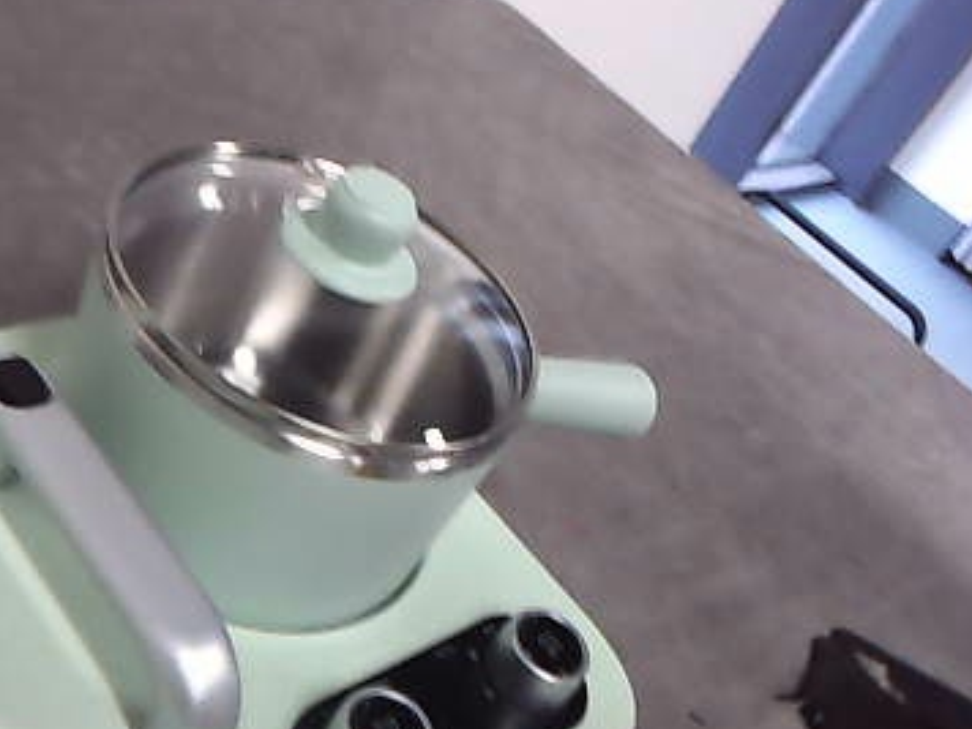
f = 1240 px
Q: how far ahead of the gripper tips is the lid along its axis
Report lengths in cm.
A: 28.0
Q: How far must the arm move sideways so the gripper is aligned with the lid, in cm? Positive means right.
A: -2.7
